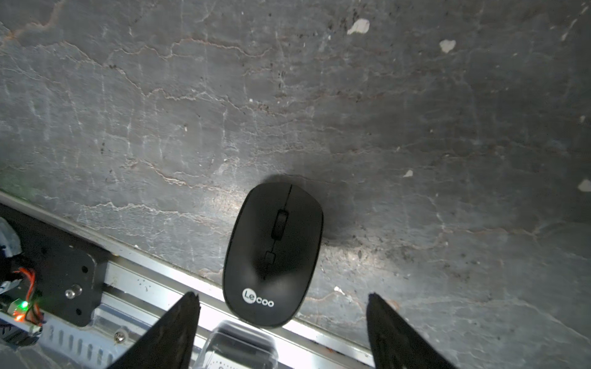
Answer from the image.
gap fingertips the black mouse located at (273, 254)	3.4 cm.
